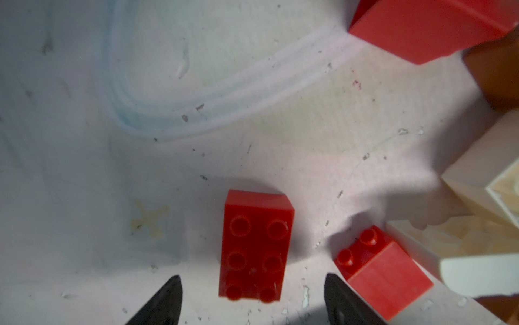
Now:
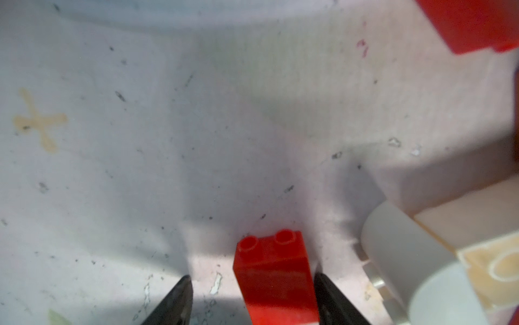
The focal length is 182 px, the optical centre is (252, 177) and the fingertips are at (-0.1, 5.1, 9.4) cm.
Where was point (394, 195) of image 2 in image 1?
[419, 167]
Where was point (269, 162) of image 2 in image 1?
[319, 180]
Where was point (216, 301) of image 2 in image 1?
[310, 313]
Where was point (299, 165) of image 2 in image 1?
[341, 174]
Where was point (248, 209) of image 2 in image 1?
[314, 222]
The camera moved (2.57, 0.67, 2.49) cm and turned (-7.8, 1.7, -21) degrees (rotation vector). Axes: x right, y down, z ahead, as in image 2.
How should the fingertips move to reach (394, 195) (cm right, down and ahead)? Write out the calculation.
In image 1: (419, 167)
Lens distortion: small
Corrected for the turn = (419, 167) rotated by (7.8, -1.7, 21) degrees = (406, 201)
Disparity in x = 406 - 394 = 12 px
Pixels from centre = 406 - 252 = 154 px
Depth = (focal length · move right - pixels from centre · move ahead) / disparity = (182 · 2.57 - 154 · 2.49) / 12 = (467.74 - 383.46) / 12 = 84.28 / 12 = 7.0 cm
Right of the camera = (x - centre x) · depth / focal length = (394 - 252) · 7.0 / 182 = 5.5 cm
Down from the camera = (y - centre y) · depth / focal length = (195 - 177) · 7.0 / 182 = 0.7 cm
From the fingertips = (right, down, depth) - fingertips = (5.5, 0.7, 7.0) - (-0.1, 5.1, 9.4) = (5.6, -4.4, -2.4) cm
Would closing now pinch that exact spot? no
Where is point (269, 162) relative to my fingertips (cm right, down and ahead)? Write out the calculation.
In image 1: (319, 180)
Lens distortion: small
Corrected for the turn = (319, 180) rotated by (7.8, -1.7, 21) degrees = (312, 178)
Disparity in x = 312 - 269 = 43 px
Pixels from centre = 312 - 252 = 60 px
Depth = (focal length · move right - pixels from centre · move ahead) / disparity = (182 · 2.57 - 60 · 2.49) / 43 = (467.74 - 149.4) / 43 = 318.34 / 43 = 7.4 cm
Right of the camera = (x - centre x) · depth / focal length = (269 - 252) · 7.4 / 182 = 0.7 cm
Down from the camera = (y - centre y) · depth / focal length = (162 - 177) · 7.4 / 182 = -0.6 cm
From the fingertips = (right, down, depth) - fingertips = (0.7, -0.6, 7.4) - (-0.1, 5.1, 9.4) = (0.8, -5.7, -2.0) cm
Would closing now pinch that exact spot? no
